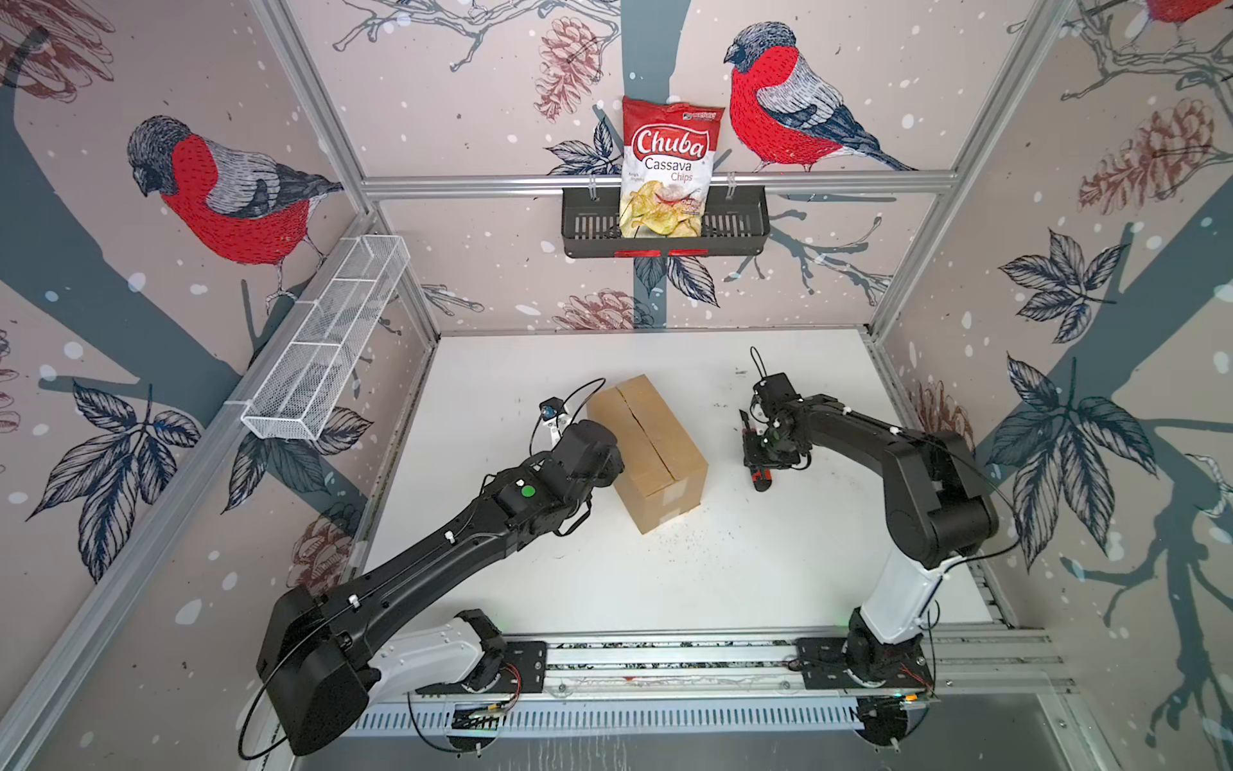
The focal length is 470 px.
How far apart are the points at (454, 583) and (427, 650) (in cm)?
14.7
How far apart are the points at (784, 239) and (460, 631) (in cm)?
99.3
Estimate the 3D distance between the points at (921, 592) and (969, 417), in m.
0.541
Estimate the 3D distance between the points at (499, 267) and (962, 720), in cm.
120.3
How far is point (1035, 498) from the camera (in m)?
0.786
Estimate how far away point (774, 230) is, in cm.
106.7
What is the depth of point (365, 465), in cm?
99.4
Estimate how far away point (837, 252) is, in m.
1.108
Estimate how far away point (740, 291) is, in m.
1.208
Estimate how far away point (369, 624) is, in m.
0.414
